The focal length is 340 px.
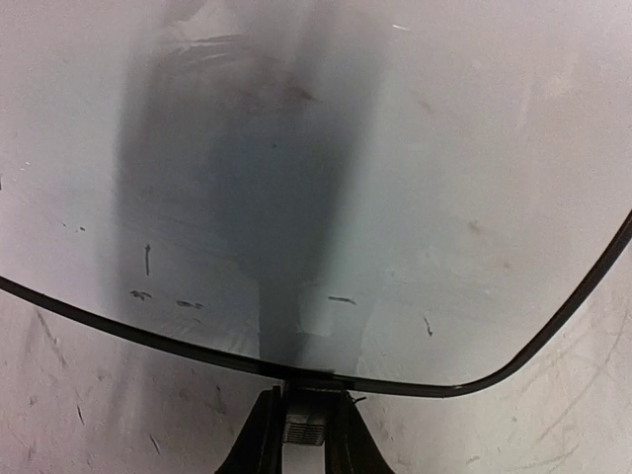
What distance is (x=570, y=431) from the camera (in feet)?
0.381

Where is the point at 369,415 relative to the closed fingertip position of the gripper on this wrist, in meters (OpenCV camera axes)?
(0.022, 0.013, 0.011)

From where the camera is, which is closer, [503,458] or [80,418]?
[80,418]

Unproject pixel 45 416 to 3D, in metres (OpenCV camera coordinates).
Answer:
(-0.089, 0.063, 0.078)

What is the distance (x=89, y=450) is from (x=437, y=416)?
126 mm

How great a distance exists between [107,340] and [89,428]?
0.105 ft

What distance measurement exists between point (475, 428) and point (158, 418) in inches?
4.73

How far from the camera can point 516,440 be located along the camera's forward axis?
0.110 m

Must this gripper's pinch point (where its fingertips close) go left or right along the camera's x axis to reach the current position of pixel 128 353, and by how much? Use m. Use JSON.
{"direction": "left", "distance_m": 0.059}

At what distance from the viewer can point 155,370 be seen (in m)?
0.095

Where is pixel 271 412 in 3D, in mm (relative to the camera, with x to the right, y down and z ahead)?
(-9, 45, 74)

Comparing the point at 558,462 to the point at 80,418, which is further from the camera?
the point at 558,462

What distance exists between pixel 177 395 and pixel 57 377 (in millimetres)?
44

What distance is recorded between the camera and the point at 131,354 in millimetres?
95

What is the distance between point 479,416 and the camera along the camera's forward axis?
0.112 metres

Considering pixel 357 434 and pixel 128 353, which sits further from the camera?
pixel 128 353

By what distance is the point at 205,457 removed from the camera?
0.088 m

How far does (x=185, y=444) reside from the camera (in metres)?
0.088

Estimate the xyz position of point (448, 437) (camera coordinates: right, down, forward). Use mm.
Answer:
(55, 81, 106)

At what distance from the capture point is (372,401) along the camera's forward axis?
0.350ft

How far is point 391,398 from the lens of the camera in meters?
0.108

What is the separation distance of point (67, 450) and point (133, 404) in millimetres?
33

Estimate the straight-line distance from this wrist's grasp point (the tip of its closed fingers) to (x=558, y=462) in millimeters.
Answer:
143
